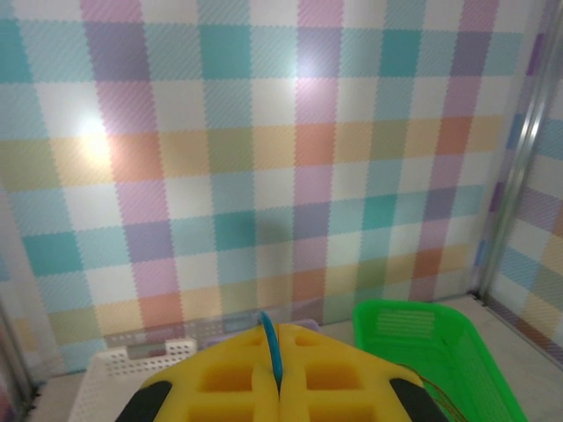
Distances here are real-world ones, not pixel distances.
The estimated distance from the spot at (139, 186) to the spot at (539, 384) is 93 cm.
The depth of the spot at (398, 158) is 79 cm.
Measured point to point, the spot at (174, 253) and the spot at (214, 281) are 11 cm apart.
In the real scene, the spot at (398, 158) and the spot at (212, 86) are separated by 44 cm, point to point.
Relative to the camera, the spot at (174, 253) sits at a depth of 72 cm.
